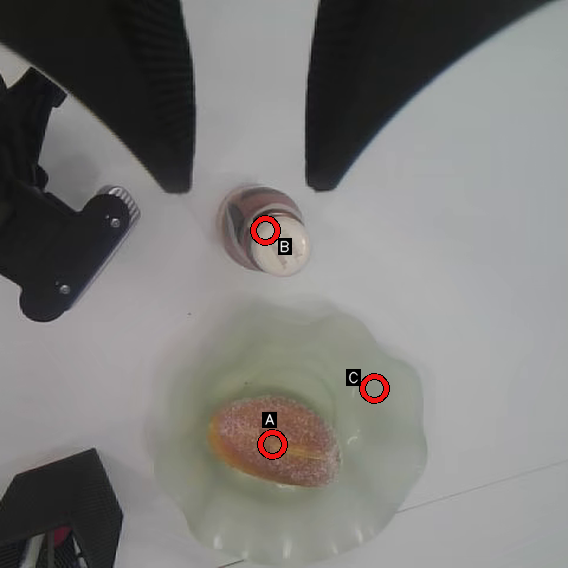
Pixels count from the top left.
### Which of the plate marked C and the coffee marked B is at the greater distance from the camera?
The plate

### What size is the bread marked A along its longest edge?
10.6 centimetres

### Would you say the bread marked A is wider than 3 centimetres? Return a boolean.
True

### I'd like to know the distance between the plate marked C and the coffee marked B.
22.7 centimetres

